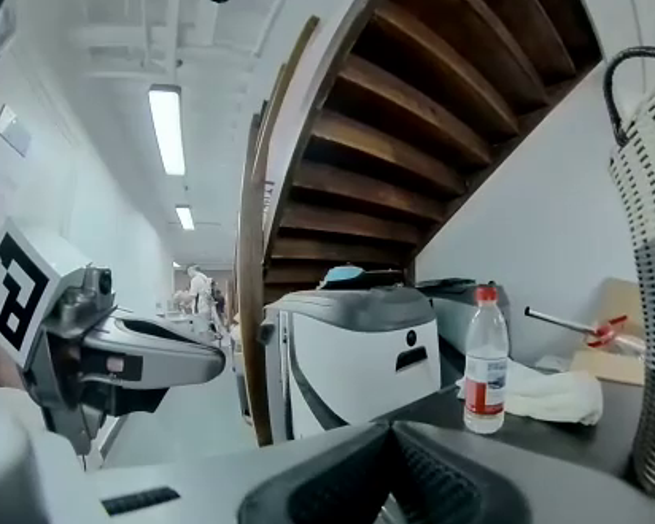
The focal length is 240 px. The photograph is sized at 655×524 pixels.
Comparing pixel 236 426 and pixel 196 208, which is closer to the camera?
pixel 236 426

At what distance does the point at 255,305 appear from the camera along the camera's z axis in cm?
156.0

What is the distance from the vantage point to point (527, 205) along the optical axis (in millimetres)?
1179

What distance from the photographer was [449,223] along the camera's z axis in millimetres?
1724

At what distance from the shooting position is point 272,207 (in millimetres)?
1414

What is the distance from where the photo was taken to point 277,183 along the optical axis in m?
1.325

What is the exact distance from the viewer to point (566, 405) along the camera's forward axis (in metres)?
0.208

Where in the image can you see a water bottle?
(484,362)

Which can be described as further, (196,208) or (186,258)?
(186,258)

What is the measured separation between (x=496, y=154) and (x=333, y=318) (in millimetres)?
1597

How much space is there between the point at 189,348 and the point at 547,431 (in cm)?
47.0

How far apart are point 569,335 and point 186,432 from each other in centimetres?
284.4

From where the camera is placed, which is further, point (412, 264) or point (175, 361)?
point (412, 264)

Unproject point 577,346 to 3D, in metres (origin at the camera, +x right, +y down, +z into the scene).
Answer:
(1.400, 0.435, 0.820)

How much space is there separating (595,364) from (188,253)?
17.586 ft

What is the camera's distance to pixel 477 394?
10.30 inches

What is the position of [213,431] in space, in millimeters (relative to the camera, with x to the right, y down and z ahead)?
(-994, 1286, 1627)

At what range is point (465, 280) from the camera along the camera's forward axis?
1.246 metres
